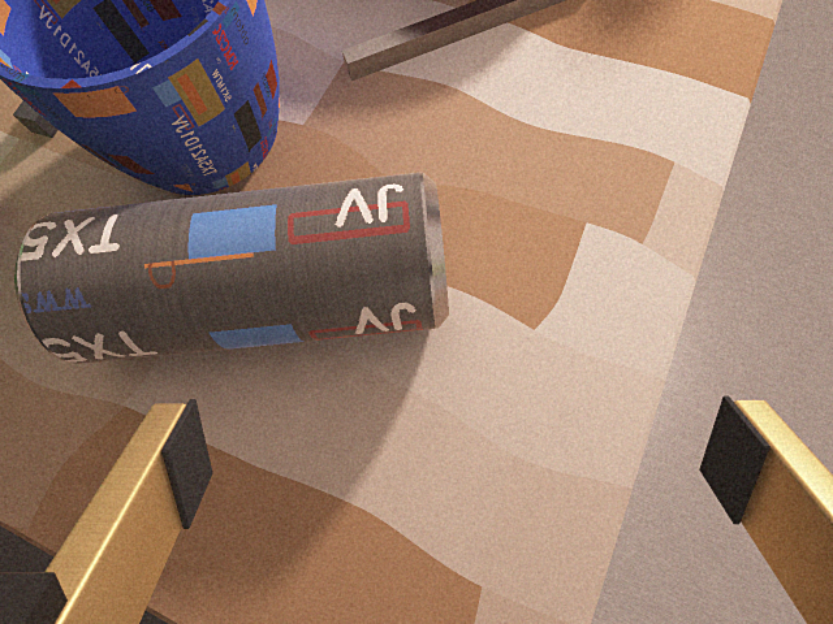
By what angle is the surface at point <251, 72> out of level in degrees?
about 85 deg
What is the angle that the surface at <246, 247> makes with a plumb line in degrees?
about 78 deg
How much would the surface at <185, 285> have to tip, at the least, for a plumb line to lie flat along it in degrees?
about 58 deg
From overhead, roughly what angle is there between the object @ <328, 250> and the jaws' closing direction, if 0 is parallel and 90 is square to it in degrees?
about 4 deg
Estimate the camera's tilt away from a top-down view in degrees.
about 21 deg
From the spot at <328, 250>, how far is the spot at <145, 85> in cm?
about 7.4 centimeters
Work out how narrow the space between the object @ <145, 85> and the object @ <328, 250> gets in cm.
about 1.6 centimeters
